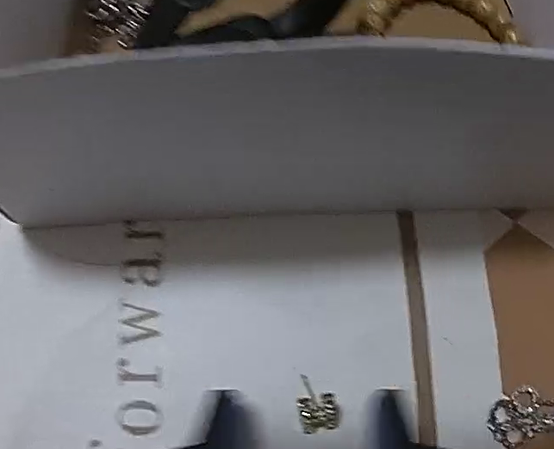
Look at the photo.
Depth reading at pixel (72, 289) (centimetres)?
14.2 centimeters

Depth reading at pixel (94, 46) (centimetres)?
17.4 centimeters

Depth reading at pixel (260, 330) (centimetres)?
13.7 centimeters

Depth reading at pixel (434, 279) (centimetres)?
14.3 centimeters

Depth reading at pixel (480, 30) (centimetres)?
18.0 centimeters

Depth reading at pixel (124, 437) (centimetres)?
12.6 centimeters

Estimate the camera's range to pixel (470, 421). (Unit: centimetres)
12.7 centimeters

